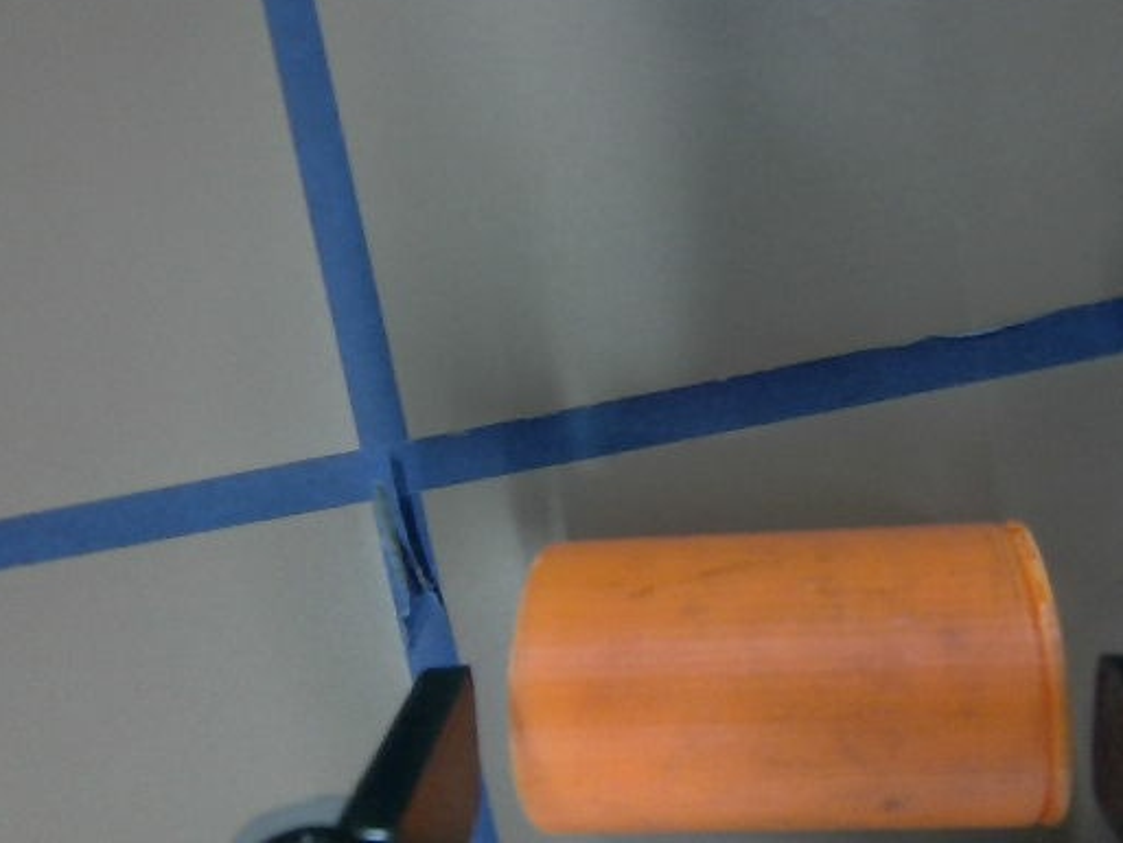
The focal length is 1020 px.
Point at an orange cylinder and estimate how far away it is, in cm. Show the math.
Pixel: (867, 625)
Opposite edges: (511, 695), (1064, 673)
Apparent size = sqrt((1064 - 511)^2 + (695 - 673)^2) = 553 px
True size ≈ 8.1 cm
Depth = focal length * true size / apparent size = 1020 * 8.1 / 553 = 14.9 cm
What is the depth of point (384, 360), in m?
0.19
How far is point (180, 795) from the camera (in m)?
0.20
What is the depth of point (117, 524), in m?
0.20
